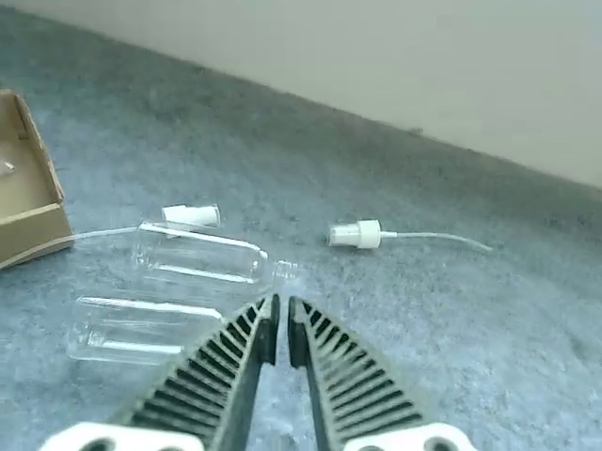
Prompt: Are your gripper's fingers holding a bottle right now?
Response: No, they're empty.

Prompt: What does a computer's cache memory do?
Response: Keeps frequently used data quickly accessible.

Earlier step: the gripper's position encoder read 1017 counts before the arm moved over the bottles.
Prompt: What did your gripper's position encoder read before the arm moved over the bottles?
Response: It read 1017 counts.

Prompt: Compare the depth of the long tube seen at (429, 235) and point (39, 422). Which is farther?
Response: the long tube seen at (429, 235)

Prompt: Which has more distance from the camera: point (386, 145) or point (304, 334)?
Response: point (386, 145)

Prompt: I'm wondering how far point (386, 145) is from the long tube seen at (429, 235). Use inches.
Response: 5.0 inches

Prompt: Give the depth of point (181, 310) relative to the camera. Use inches.
Response: 11.2 inches

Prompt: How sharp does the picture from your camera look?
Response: The picture looks somewhat soft and grainy rather than crisp.

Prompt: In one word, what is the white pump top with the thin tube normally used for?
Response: Spraying

